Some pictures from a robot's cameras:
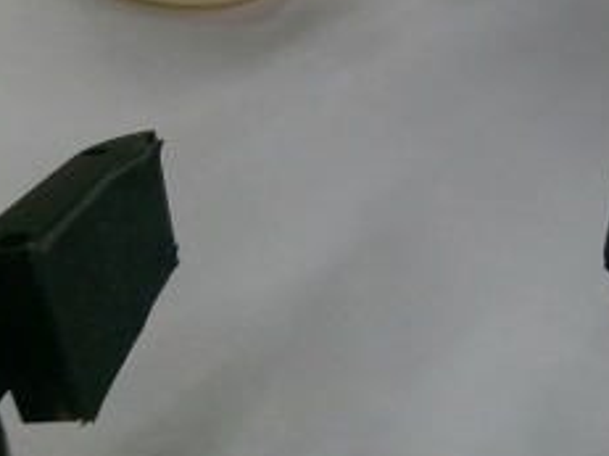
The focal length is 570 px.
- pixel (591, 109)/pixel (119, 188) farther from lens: Pixel (591, 109).
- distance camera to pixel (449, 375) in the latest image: 15.1 centimeters.
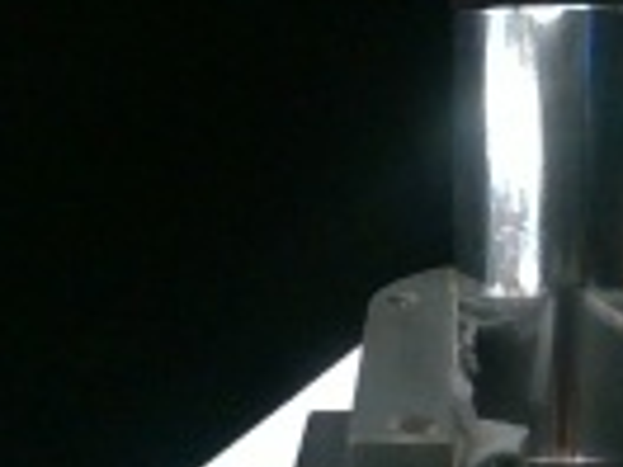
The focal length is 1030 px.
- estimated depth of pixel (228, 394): 130.9 centimeters.
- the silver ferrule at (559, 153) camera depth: 9.0 centimeters.
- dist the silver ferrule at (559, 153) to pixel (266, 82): 118.0 centimeters.
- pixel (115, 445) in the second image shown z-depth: 124.8 centimeters.
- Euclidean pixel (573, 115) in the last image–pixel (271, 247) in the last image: 121.2 centimeters.
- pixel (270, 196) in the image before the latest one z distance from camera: 17.5 centimeters.
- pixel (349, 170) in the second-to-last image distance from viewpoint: 18.5 centimeters.
